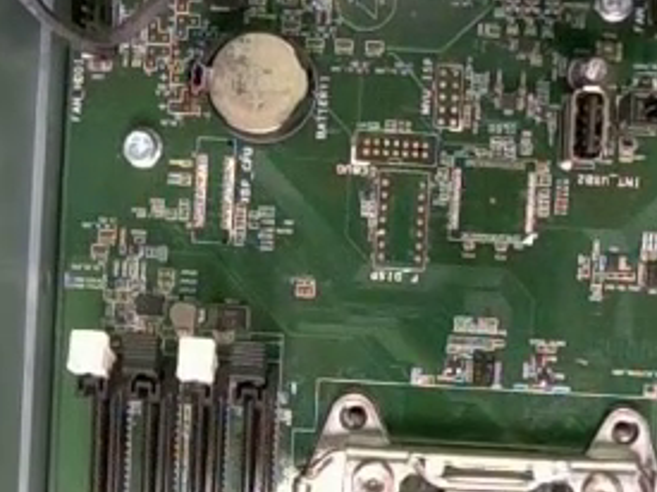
Taking depth into account, point 151,392 and point 68,347 are 2.4 centimetres apart.
The distance from the camera to point 68,347 is 20.1 centimetres.
Point 125,89 sits 19.9 centimetres from the camera.
The distance from the camera to point 247,314 is 19.7 centimetres.
The depth at point 151,392 is 18.7 centimetres.
The camera sees point 421,383 at a depth of 19.4 centimetres.
Point 173,187 appears at a camera distance of 19.9 centimetres.
